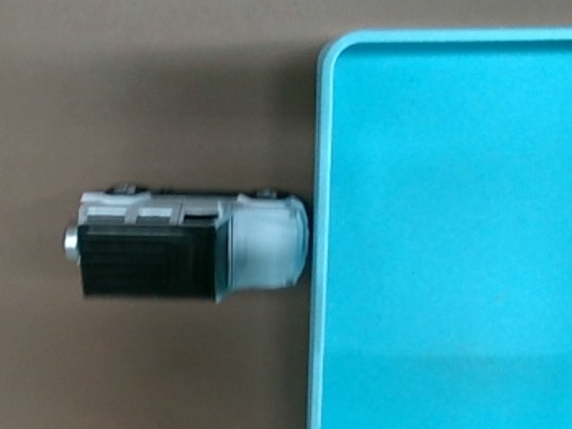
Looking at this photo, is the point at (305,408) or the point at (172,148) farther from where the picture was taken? The point at (305,408)
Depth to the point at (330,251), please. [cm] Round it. 38 centimeters
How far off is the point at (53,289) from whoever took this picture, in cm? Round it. 38 centimeters
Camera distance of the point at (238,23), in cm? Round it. 33 centimeters
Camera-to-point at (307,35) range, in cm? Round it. 34 centimeters
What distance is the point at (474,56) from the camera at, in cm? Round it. 35 centimeters
